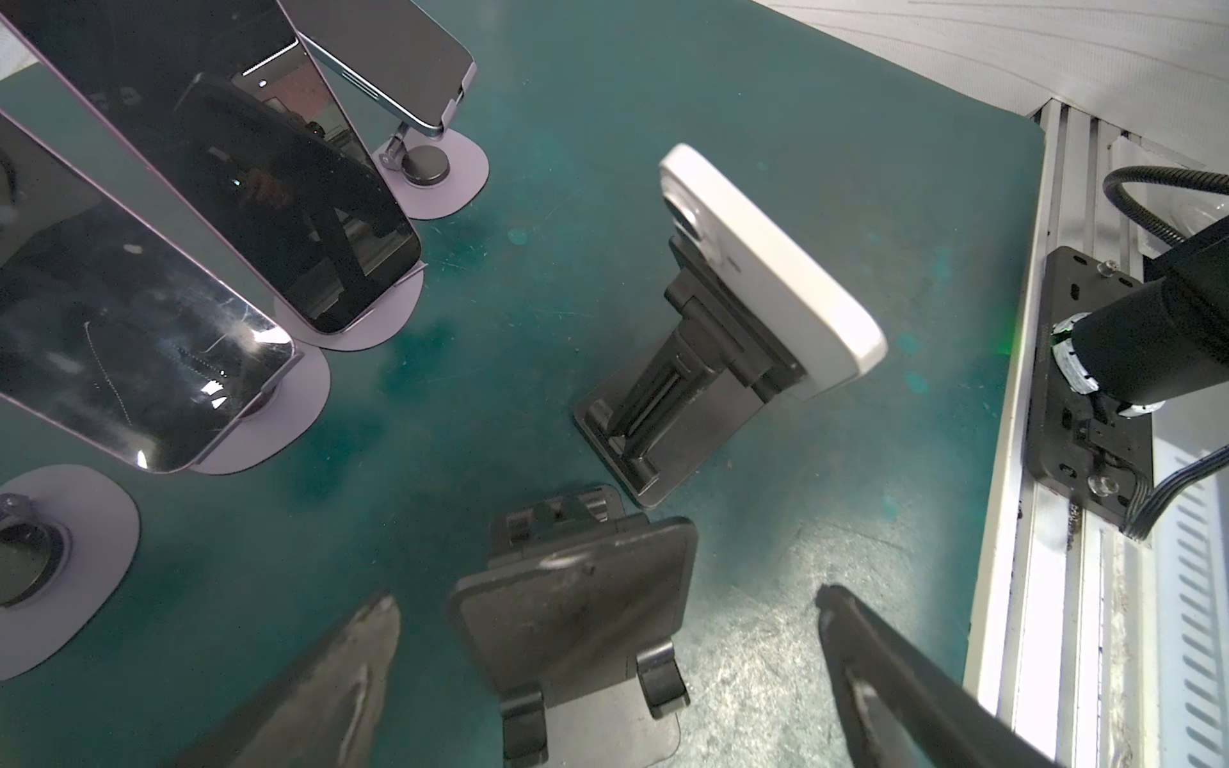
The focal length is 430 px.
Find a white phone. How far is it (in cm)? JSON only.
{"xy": [791, 294], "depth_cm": 9.5}
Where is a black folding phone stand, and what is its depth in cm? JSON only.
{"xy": [570, 617], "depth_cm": 12.5}
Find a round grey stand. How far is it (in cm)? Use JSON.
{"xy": [96, 505], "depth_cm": 21.1}
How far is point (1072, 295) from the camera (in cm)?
32.7
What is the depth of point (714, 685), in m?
0.209
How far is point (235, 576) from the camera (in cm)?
20.7
